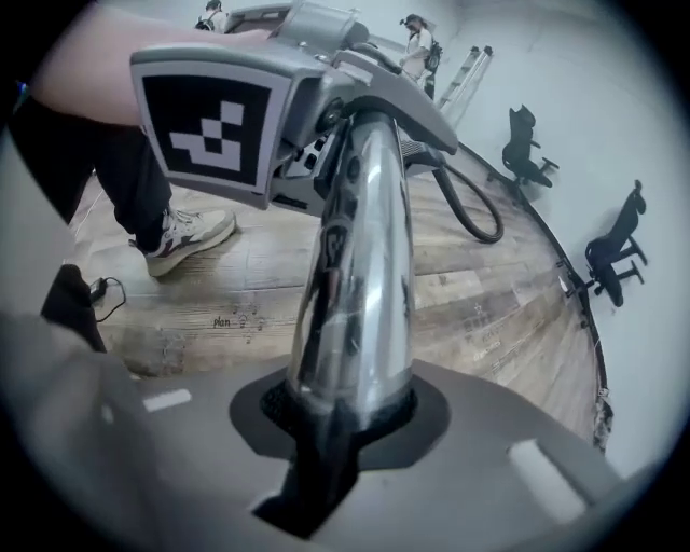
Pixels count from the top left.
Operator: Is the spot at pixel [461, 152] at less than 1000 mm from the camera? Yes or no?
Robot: No
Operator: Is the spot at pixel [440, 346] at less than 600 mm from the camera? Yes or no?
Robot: Yes
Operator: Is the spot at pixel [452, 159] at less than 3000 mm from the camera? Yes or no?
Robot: Yes
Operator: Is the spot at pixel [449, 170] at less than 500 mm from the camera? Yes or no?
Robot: No
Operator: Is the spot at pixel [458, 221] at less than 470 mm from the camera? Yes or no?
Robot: No
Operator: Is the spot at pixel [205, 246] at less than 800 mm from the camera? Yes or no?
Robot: Yes
